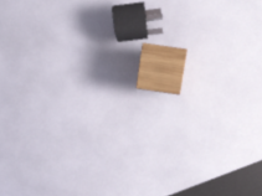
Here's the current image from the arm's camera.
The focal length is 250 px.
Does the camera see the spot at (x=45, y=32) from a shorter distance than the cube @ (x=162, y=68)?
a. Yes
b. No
b

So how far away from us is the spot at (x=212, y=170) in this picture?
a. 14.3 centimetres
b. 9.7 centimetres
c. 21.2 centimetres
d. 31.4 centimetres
d

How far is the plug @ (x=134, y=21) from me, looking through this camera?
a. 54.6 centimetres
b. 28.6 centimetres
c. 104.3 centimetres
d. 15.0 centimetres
b

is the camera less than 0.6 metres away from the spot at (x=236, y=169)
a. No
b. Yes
b

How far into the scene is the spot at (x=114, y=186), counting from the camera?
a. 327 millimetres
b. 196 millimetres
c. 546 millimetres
a

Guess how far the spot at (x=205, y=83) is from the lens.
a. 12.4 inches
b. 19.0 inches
a

